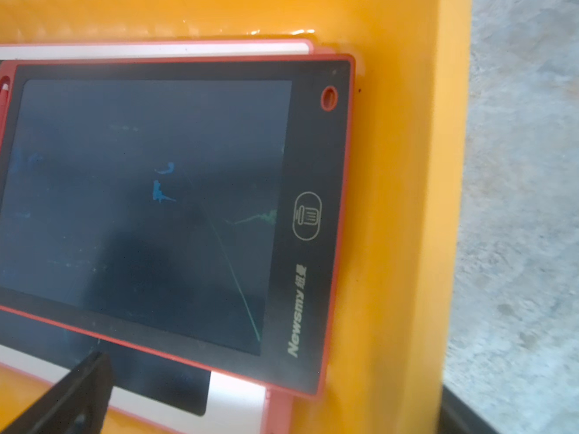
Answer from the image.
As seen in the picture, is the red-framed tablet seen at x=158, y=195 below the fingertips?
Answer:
no
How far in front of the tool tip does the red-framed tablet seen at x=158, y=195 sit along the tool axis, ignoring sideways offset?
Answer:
roughly 7 cm
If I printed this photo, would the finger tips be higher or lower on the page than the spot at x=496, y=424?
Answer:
higher
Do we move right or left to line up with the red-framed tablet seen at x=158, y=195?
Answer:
left
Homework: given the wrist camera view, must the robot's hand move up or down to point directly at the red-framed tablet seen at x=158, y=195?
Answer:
up
